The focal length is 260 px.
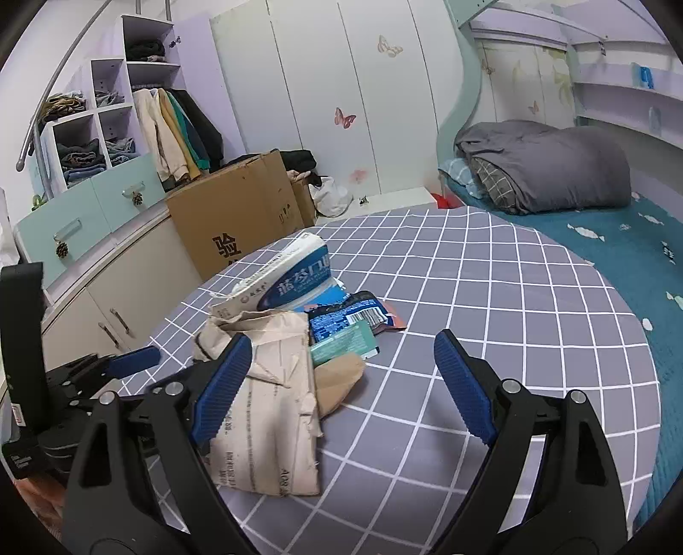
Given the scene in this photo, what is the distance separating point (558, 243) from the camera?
241 mm

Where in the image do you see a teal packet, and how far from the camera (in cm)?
[342, 348], 19.4 cm

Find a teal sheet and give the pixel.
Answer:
(632,265)

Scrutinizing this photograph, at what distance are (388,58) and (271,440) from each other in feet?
5.289

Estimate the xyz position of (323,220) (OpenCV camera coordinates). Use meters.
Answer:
(-0.101, -0.227, 1.386)

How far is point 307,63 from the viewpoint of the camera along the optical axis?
1.159 metres

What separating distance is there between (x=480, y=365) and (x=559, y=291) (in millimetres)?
189

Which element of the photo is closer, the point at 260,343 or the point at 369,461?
the point at 369,461

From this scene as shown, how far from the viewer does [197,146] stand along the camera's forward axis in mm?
1037

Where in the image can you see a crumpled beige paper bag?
[273,410]

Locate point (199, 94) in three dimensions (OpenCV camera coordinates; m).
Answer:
(-0.854, -1.006, 1.165)

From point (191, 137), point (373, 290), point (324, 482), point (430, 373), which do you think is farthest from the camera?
point (191, 137)

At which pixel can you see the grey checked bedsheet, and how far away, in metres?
(470, 299), 0.221 metres

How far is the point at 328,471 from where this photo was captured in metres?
0.124

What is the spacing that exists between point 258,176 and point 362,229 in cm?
61.0

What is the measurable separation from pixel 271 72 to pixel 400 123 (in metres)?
0.808

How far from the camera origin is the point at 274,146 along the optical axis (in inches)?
56.23

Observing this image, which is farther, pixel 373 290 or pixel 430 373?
pixel 373 290

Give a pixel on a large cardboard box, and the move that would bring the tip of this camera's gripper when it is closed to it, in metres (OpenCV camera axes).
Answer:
[235,222], offset (-0.401, -0.188, 0.794)

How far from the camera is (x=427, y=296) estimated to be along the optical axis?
24.1cm

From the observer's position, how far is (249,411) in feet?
0.478

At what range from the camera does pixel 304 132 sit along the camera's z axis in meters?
1.384

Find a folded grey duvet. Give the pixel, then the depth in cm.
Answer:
[551, 167], 73.1 cm
